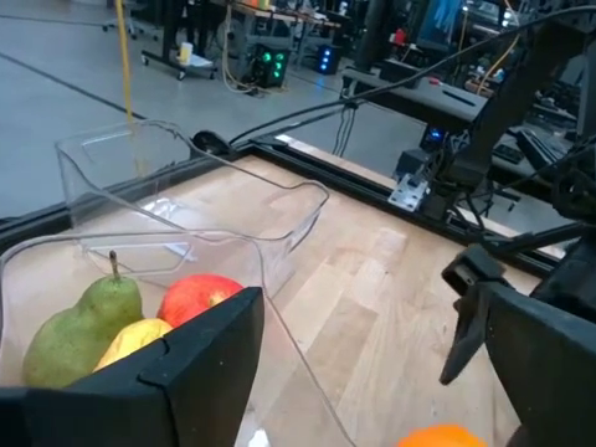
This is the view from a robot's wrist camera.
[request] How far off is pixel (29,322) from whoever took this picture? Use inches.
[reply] 13.7 inches
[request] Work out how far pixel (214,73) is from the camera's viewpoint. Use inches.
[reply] 179.5 inches
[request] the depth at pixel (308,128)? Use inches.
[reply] 150.7 inches
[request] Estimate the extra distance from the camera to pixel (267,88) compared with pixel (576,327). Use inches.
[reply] 188.3 inches
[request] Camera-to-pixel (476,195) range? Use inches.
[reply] 26.2 inches
